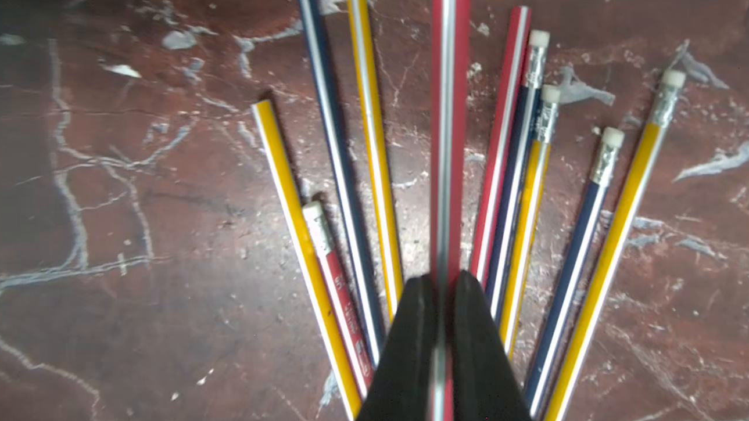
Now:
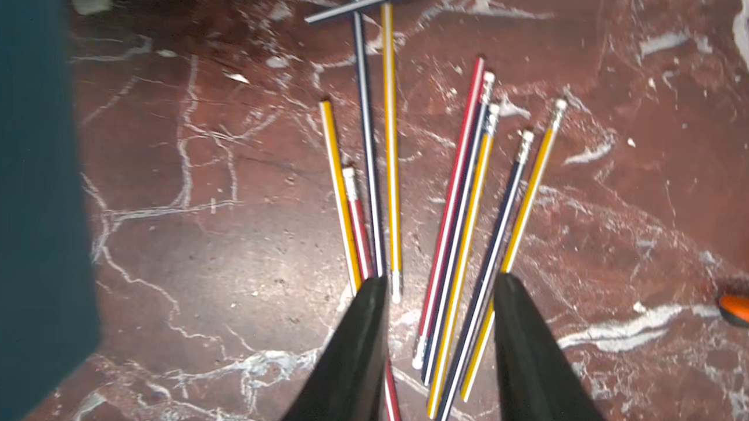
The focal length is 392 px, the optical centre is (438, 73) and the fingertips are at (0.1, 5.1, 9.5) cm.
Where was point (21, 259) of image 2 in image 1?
out of view
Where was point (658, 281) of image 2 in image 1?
out of view
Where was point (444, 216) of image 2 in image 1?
[472, 268]
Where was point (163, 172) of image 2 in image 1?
[43, 219]
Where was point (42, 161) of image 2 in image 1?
out of view
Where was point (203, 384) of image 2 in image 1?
out of view
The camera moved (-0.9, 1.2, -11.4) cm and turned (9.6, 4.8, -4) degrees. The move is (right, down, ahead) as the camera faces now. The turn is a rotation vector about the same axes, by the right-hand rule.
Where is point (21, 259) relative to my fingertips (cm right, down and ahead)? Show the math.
Same point in image 1: out of view, so can't triangulate
Estimated depth ≈ 9.1 cm
Right of the camera ≈ -9.7 cm
Down from the camera ≈ 4.0 cm
From the fingertips = (right, down, depth) - fingertips = (-9.7, 4.0, 9.1) - (0.1, 5.1, 9.5) = (-9.8, -1.1, -0.4) cm
Between the fingers? no
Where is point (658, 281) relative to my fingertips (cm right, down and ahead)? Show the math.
Same point in image 1: out of view, so can't triangulate
Estimated depth ≈ 25.9 cm
Right of the camera ≈ 14.5 cm
Down from the camera ≈ 12.9 cm
From the fingertips = (right, down, depth) - fingertips = (14.5, 12.9, 25.9) - (0.1, 5.1, 9.5) = (14.4, 7.8, 16.4) cm
Between the fingers? no
